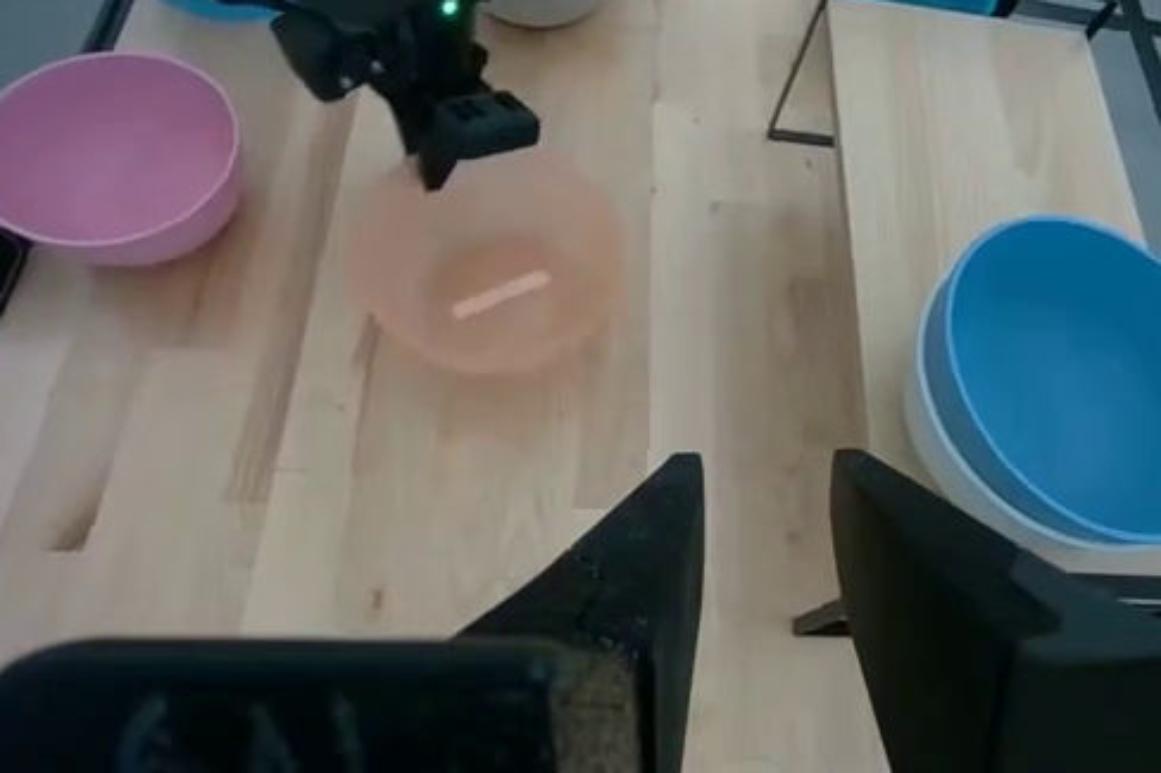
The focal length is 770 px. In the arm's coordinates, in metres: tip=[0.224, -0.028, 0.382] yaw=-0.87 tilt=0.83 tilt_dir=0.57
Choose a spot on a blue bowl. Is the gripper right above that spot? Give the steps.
Blue bowl: pixel (1078, 369)
Where the gripper would land: (607, 674)
Error right in the picture ≈ 0.220 m
Error up in the picture ≈ 0.134 m
Picture right, in the arm's axes = (cos(yaw), sin(yaw)) = (cos(-0.87), sin(-0.87)) = (0.645, -0.764)
Picture up, in the arm's axes = (-sin(yaw), cos(yaw)) = (0.764, 0.645)
Move = error right × picture right + error up × picture up = 0.220 × (0.645, -0.764) + 0.134 × (0.764, 0.645) = (0.244, -0.082) m
Target = tip + move = (0.224, -0.028) + (0.244, -0.082) = (0.468, -0.110) m
Distance to move = √(0.244² + (-0.082)²) = 0.257 m
Lined up (within 0.02 m)? 0.257 ≥ 0.02, so no
